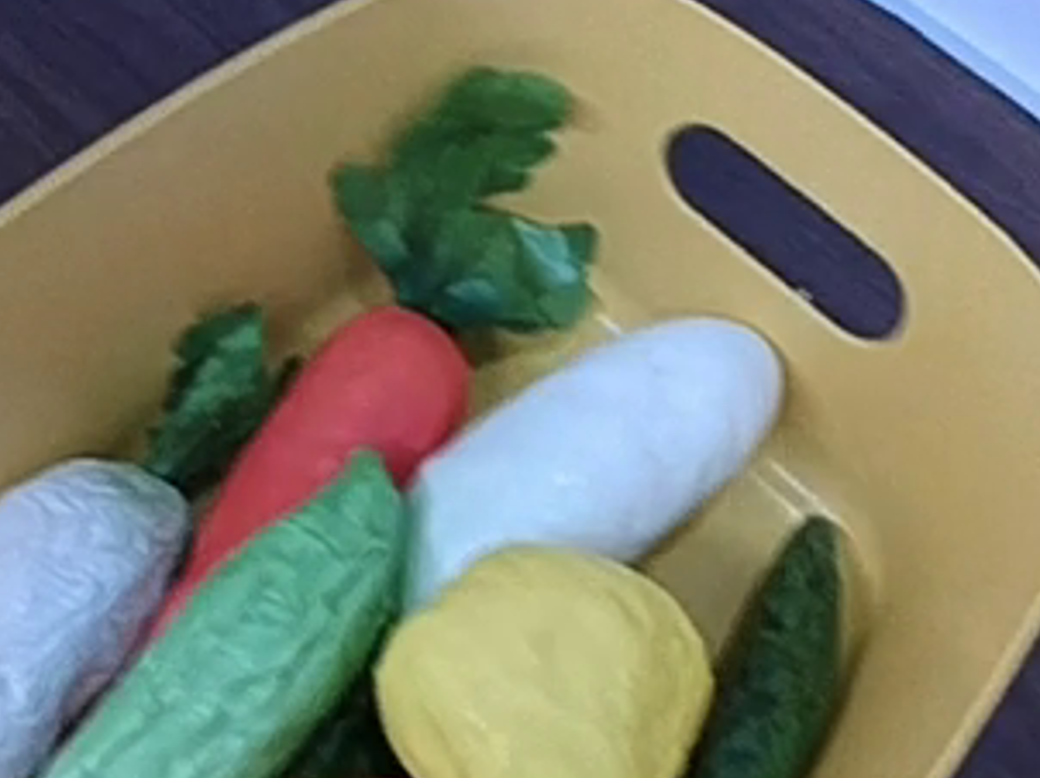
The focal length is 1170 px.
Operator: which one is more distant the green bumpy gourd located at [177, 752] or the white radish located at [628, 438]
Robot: the white radish
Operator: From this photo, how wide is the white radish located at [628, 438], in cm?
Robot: 5.1 centimetres
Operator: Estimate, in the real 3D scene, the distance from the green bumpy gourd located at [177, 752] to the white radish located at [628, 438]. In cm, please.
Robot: 13.0 centimetres
